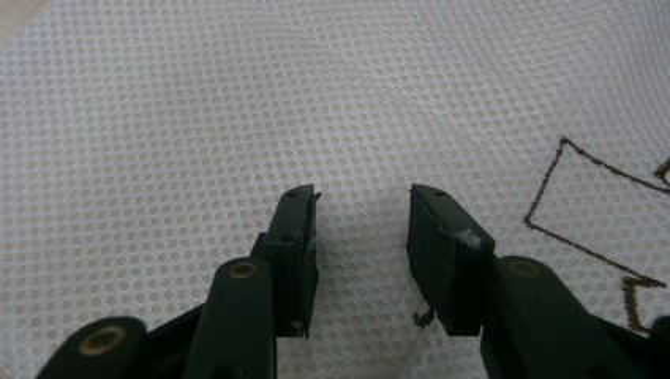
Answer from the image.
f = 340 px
(1) So is the spot at pixel column 332, row 272 further from the camera than 20 centimetres, would you say?
Solution: no
(2) I'd like to know which is nearer the camera: the spot at pixel column 275, row 52 or the spot at pixel column 109, row 223.
Solution: the spot at pixel column 109, row 223
(3) depth of the spot at pixel column 324, row 133
No need to be exact.
Solution: roughly 14 centimetres
(4) Need depth of the spot at pixel column 465, row 108 from the camera. No need to be exact.
Solution: roughly 14 centimetres
(5) Estimate depth: the spot at pixel column 501, row 119. No need to be exact.
Solution: roughly 14 centimetres
(6) Quick one: depth of the spot at pixel column 523, row 146? No need to be exact.
Solution: roughly 13 centimetres
